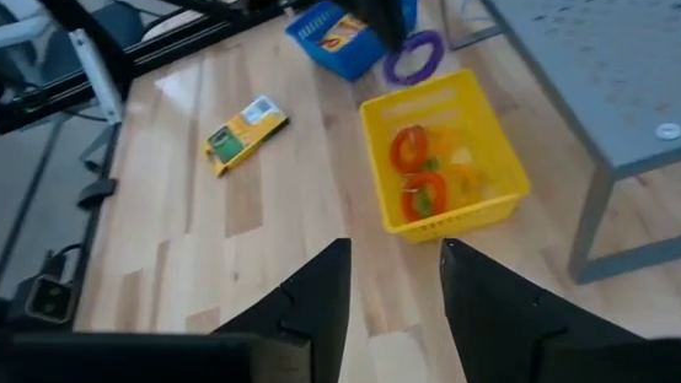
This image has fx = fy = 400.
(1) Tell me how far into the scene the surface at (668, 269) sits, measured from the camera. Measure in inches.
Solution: 11.0 inches.
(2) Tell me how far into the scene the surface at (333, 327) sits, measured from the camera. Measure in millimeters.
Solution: 76 millimeters.
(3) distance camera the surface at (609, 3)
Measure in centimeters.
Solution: 23.3 centimeters.
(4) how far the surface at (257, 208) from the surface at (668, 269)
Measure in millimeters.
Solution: 376 millimeters.
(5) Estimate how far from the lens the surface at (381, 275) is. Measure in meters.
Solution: 0.356 meters.
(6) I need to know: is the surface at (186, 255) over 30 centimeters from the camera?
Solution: Yep.
